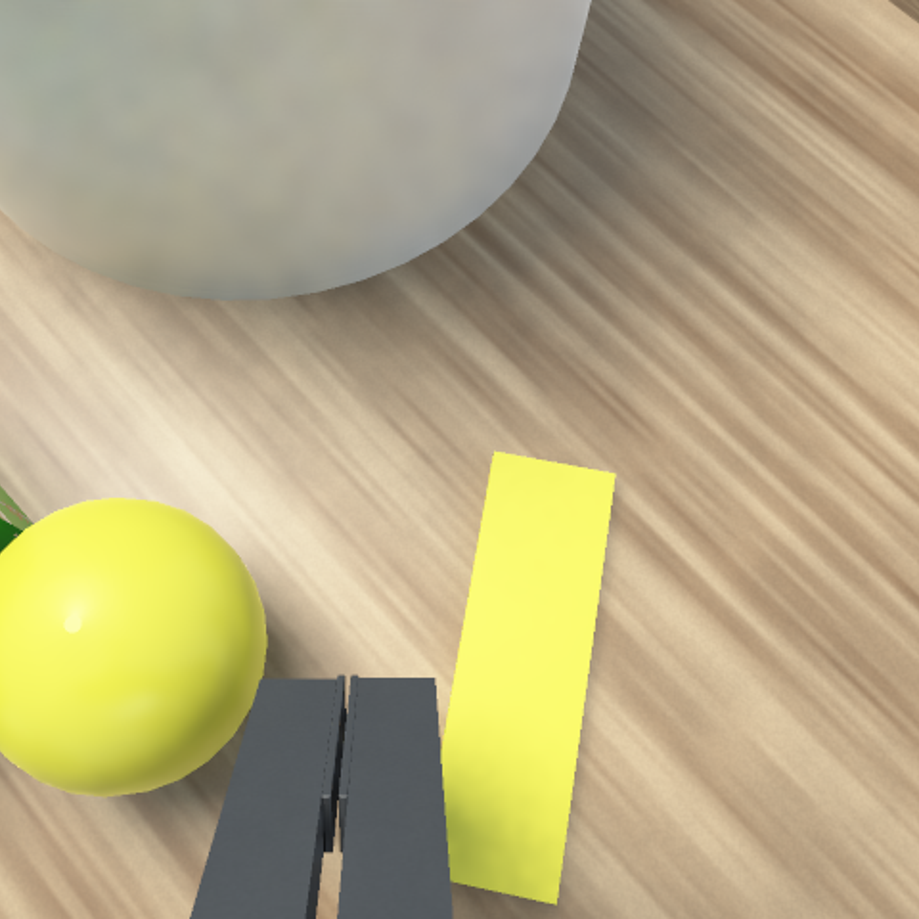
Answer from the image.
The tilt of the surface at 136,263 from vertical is 0°.
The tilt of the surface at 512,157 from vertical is 0°.
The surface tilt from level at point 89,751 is 49°.
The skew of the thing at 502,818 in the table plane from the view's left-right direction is 80°.
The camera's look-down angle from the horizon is 73°.
